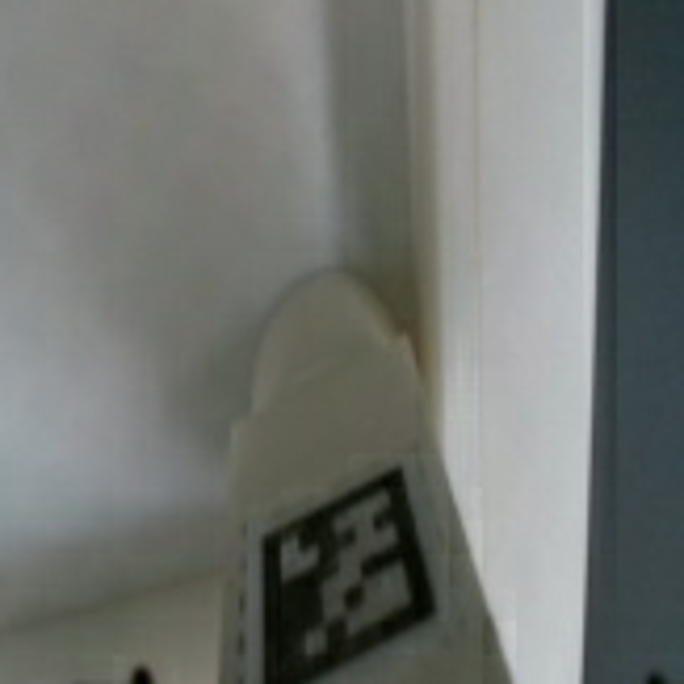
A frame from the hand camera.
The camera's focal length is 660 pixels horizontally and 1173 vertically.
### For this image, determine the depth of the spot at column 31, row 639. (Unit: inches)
5.4

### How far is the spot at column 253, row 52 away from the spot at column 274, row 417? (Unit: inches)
1.5

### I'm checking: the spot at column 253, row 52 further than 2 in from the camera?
yes

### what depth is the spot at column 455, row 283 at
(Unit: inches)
4.2

